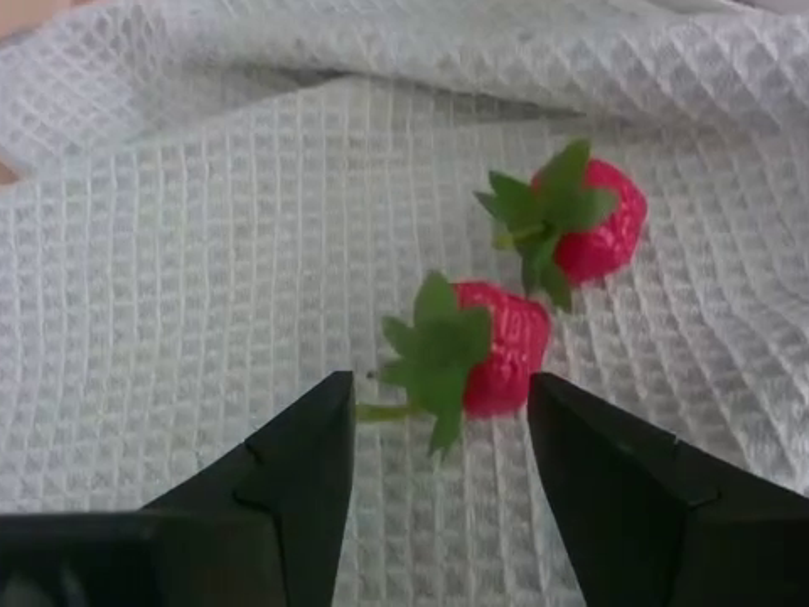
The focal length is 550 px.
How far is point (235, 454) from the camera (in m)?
0.073
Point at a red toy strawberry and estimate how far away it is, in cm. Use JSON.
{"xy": [572, 216], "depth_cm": 13.1}
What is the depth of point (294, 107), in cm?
17.0
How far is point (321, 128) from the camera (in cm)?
16.9
